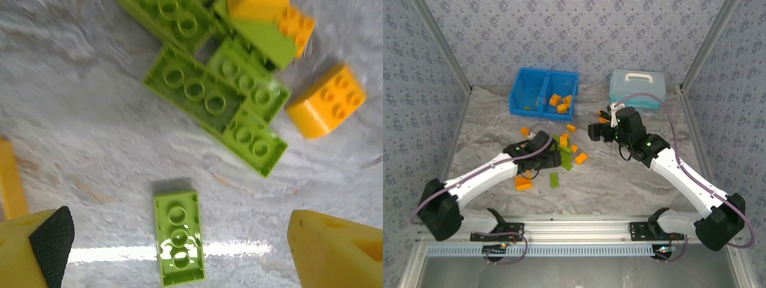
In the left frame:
**Question:** How wide must the gripper open to fit around the orange block at (327, 98) in cm? Tell me briefly.
**Answer:** The estimated width of the orange block at (327, 98) is 3.5 cm.

**Question:** What's the overall length of the orange block at (327, 98) in cm? Tell me briefly.
**Answer:** Tip to tip, the orange block at (327, 98) measures about 5.7 cm.

